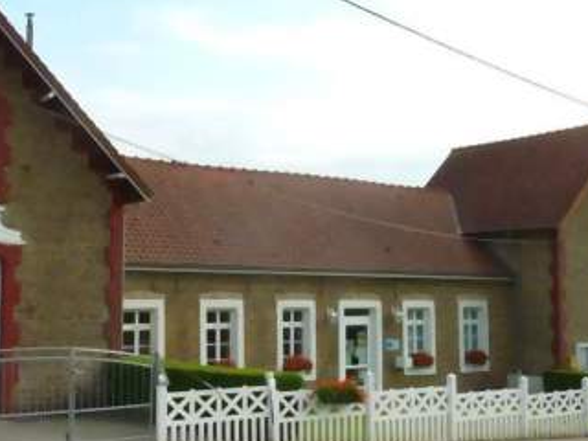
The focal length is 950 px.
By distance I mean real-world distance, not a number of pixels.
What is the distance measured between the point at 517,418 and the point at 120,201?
27.9 feet

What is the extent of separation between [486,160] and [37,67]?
18.0 m

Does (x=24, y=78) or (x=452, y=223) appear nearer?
(x=24, y=78)

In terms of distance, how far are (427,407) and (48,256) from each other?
7.02 meters

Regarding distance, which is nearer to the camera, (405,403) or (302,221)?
(405,403)

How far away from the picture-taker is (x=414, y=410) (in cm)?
1605

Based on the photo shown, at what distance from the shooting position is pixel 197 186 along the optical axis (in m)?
23.5

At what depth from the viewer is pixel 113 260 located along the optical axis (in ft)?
56.3

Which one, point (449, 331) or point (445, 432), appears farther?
point (449, 331)

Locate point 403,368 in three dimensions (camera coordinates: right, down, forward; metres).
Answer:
(2.78, 3.77, 24.35)

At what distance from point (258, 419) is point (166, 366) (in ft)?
8.91

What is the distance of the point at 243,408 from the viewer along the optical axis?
13953 mm

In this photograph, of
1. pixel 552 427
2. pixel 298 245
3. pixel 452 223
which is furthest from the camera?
pixel 452 223

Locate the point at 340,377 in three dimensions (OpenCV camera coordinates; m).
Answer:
(1.12, 3.79, 23.05)

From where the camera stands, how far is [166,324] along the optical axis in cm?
2006

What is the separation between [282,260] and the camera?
22.3 meters

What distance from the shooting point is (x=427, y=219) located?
2802cm

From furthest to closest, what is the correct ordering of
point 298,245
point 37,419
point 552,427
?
point 298,245, point 552,427, point 37,419

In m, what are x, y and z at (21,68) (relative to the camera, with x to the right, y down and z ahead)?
(-4.77, -2.65, 16.52)

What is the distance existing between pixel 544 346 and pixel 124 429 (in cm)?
1574

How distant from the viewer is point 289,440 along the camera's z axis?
1424 cm

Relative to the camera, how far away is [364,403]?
15140 mm

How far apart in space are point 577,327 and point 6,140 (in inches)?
686
